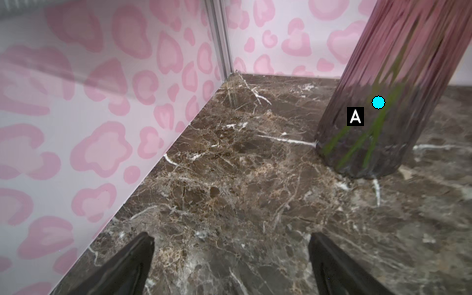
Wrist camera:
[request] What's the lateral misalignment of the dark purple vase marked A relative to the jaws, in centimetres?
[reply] About 13.7cm right, I think.
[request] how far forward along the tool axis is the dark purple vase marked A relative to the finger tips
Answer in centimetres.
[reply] 9.1cm along the approach axis.
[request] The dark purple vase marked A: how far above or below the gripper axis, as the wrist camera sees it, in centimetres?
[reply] 5.4cm up relative to the gripper axis.
